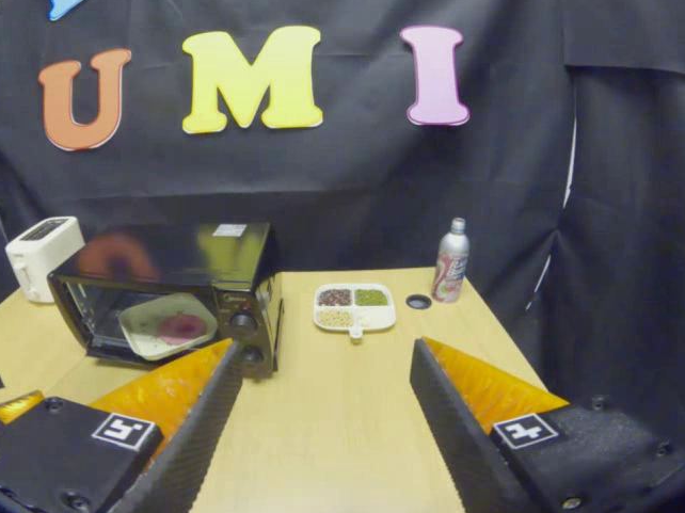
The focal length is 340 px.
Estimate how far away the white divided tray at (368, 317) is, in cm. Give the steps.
Real size ≈ 15.9 cm
Edge pixels: (314, 312), (395, 312)
Apparent size = 395 − 314 = 81 px
Distance = focal length × real size / apparent size = 340 × 15.9 / 81 = 66.7 cm
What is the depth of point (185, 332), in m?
0.477
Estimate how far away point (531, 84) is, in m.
0.720
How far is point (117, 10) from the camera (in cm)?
58.6
